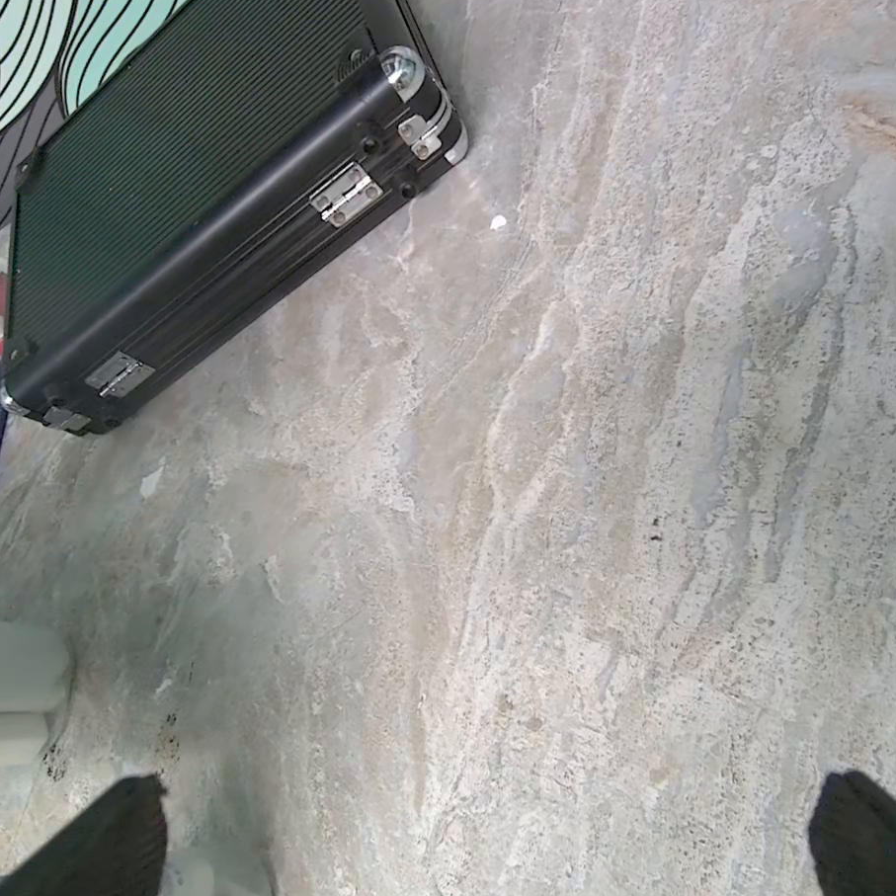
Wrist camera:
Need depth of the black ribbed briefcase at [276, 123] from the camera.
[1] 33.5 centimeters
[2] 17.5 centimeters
1
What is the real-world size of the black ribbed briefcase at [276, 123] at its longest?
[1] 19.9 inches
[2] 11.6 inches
2
